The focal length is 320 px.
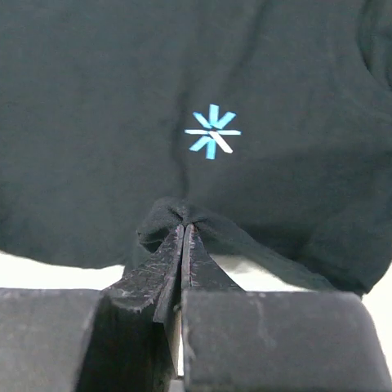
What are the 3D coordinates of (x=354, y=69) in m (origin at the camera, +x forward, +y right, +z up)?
(0.286, 0.143, 0.115)

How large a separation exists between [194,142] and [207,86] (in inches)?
2.35

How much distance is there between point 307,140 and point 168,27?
19.4 centimetres

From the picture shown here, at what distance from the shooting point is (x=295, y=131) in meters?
0.30

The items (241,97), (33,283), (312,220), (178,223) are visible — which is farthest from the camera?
(33,283)

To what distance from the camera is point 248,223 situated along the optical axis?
0.31 metres

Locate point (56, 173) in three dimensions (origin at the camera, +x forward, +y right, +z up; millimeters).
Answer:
(382, -166, 28)

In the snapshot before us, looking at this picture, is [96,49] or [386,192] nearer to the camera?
[386,192]

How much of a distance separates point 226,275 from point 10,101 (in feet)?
1.40

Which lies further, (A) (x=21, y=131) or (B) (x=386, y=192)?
(A) (x=21, y=131)

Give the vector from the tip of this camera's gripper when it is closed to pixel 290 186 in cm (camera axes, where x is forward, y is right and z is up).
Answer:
(15.2, 9.4, 2.7)

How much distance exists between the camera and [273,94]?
1.019 ft

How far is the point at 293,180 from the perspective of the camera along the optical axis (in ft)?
0.99

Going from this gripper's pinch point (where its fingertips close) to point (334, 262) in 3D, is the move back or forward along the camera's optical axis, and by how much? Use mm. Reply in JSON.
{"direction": "forward", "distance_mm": 127}

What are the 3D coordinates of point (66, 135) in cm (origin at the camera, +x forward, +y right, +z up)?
(38.0, -15.4, 7.2)

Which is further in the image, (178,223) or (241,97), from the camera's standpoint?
(241,97)

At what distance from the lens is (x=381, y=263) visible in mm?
270

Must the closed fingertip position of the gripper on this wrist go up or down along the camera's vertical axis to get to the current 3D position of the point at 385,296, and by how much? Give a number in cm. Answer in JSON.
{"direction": "down", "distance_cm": 7.1}

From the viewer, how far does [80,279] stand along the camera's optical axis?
0.37 meters

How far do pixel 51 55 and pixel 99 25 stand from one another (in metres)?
0.07

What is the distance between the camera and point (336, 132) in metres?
0.29

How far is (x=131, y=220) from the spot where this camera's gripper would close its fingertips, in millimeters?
213

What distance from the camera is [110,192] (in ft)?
1.18

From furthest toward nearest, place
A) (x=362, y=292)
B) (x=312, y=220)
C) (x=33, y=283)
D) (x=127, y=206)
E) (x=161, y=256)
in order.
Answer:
(x=33, y=283) → (x=127, y=206) → (x=312, y=220) → (x=362, y=292) → (x=161, y=256)

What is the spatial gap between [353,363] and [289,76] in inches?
12.42

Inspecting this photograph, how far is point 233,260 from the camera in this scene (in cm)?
31.7

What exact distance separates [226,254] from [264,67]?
0.19m
